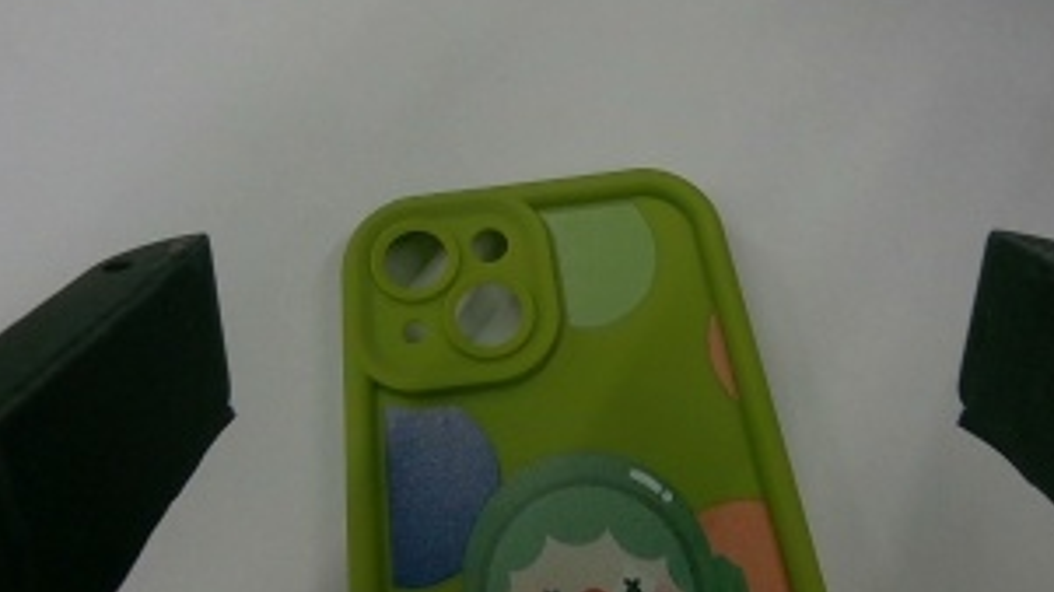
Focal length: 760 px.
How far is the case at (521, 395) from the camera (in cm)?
13.6
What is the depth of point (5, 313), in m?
0.16
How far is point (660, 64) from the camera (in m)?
0.19
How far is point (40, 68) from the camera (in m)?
0.20
